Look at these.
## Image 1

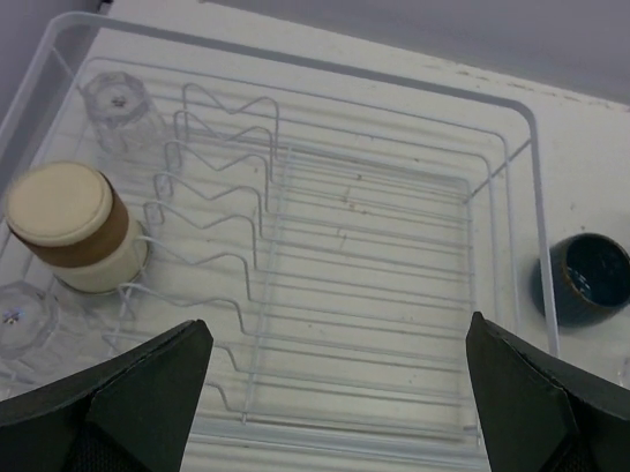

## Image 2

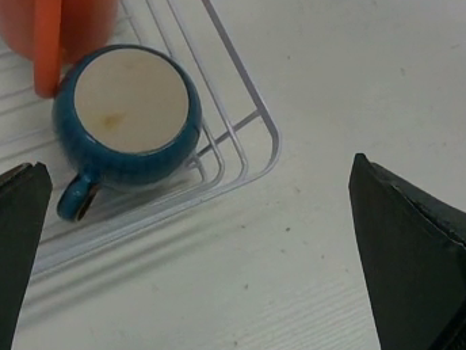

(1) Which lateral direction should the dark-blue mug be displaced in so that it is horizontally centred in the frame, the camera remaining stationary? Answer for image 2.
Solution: right
